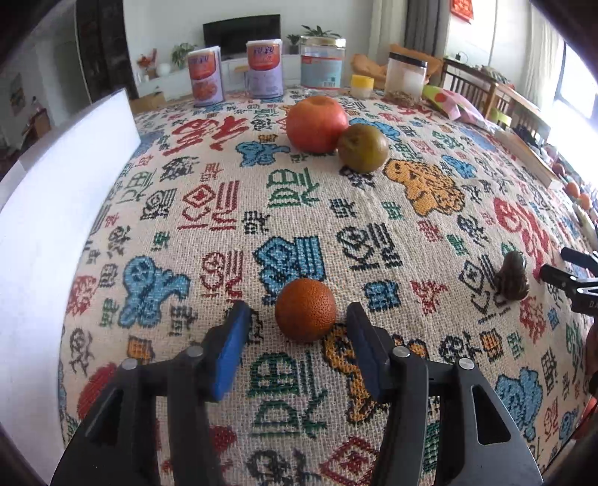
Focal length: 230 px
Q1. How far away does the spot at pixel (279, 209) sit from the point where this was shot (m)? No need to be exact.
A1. Its depth is about 0.18 metres.

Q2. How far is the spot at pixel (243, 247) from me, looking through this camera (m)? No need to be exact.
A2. 0.15 metres, roughly.

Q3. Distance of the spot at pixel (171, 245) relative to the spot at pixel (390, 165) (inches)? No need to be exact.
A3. Around 9 inches, point to point.

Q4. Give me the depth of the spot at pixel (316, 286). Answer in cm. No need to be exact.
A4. 11 centimetres.

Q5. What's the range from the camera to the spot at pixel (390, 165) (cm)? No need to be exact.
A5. That's 22 centimetres.

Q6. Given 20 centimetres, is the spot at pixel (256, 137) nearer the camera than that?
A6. No

